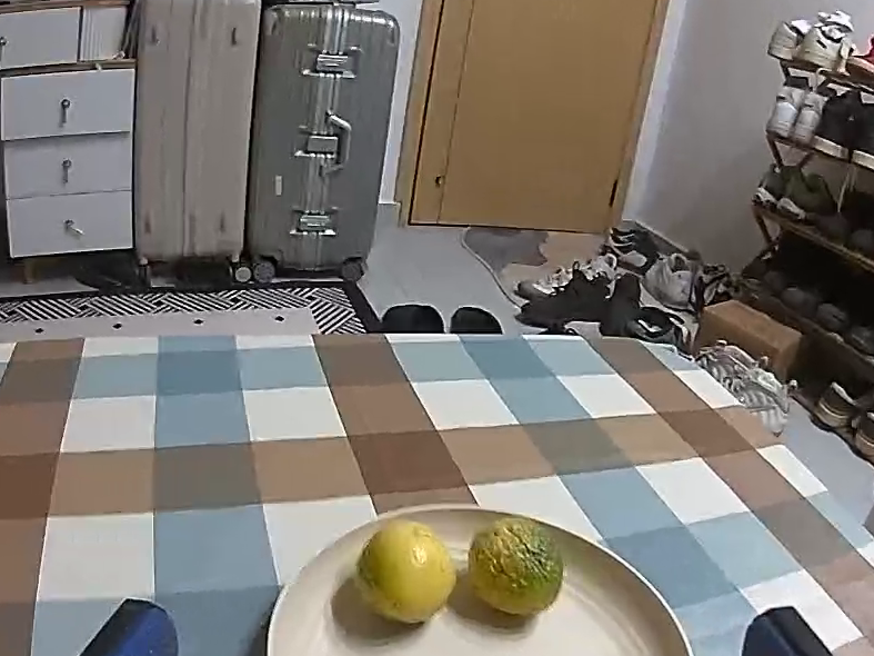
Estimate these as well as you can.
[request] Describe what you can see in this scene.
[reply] Two round citrus fruits sit on a pale plate on a table with a checked cloth in blue, brown and white. Behind the table are two upright suitcases next to a white set of drawers, and a closed door. On the right, many shoes are on a rack and scattered on the floor.
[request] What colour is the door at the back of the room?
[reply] The door is a light yellowish brown.
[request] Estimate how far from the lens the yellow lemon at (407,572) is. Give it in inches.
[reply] 12.2 inches
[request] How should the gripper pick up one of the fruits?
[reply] Close gently around the middle of the fruit and lift it straight up, without squeezing hard enough to bruise it.
